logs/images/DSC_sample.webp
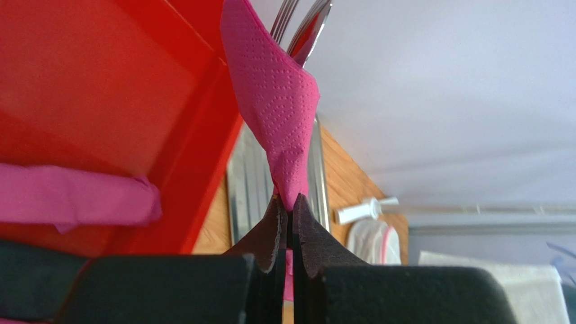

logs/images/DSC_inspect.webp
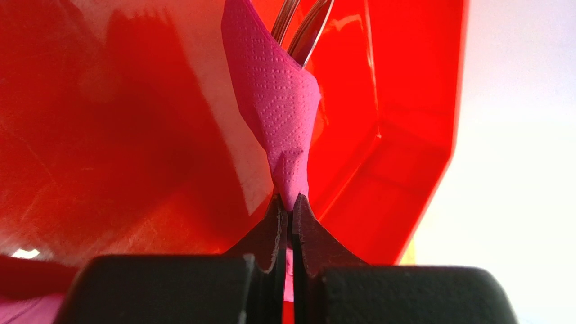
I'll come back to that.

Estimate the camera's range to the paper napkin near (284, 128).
109 millimetres.

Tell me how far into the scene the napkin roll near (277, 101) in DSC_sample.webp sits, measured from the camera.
108 millimetres.

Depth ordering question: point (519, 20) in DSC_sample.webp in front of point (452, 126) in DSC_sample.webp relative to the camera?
Yes.

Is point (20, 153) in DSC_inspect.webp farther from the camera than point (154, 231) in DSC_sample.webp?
No.

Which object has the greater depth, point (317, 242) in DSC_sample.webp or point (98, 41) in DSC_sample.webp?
Point (98, 41) in DSC_sample.webp.

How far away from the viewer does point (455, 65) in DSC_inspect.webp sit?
238 millimetres.

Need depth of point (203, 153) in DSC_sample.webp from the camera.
342 millimetres.

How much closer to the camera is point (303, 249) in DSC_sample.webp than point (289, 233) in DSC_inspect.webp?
23 millimetres.

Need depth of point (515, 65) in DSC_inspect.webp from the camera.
298 millimetres.

